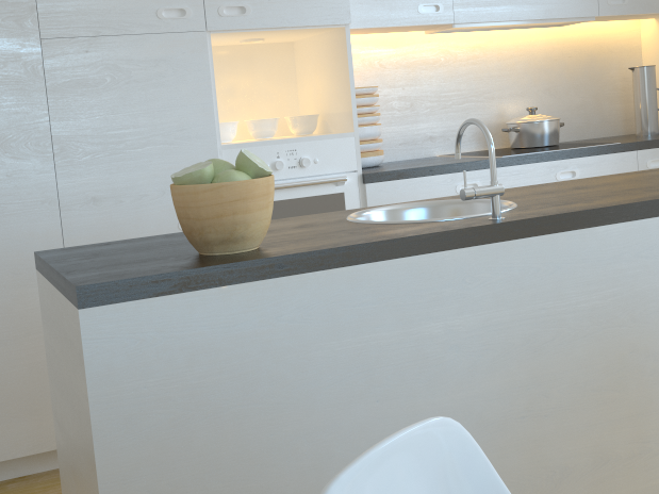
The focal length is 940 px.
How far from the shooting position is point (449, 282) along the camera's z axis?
6.21 ft

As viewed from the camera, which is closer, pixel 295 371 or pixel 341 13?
pixel 295 371

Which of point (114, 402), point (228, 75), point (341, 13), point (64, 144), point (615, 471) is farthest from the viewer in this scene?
point (228, 75)

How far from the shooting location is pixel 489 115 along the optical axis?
469 centimetres

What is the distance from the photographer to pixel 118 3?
3331 mm

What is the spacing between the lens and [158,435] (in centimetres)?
168

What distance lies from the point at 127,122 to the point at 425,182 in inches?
49.5

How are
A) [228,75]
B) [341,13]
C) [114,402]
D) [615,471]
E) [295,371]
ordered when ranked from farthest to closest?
[228,75], [341,13], [615,471], [295,371], [114,402]

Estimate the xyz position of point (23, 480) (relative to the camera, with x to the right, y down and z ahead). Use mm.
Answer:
(-1090, 831, 3402)

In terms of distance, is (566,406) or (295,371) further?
(566,406)

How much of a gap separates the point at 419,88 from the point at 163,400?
3.11 m

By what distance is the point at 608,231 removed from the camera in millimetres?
2044

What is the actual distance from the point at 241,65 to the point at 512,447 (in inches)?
102

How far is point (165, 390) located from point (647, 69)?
12.5ft

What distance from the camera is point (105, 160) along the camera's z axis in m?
3.37

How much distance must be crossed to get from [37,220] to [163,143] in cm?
53

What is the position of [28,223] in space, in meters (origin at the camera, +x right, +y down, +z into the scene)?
(-1.05, -0.08, 3.28)

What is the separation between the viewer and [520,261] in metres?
1.96

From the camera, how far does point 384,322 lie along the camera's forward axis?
1841 mm

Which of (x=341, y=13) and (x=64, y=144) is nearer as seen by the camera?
(x=64, y=144)

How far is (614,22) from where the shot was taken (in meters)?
4.96

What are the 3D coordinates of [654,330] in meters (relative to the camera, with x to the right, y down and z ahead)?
(0.72, 0.19, 2.12)

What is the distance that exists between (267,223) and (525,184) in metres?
2.48
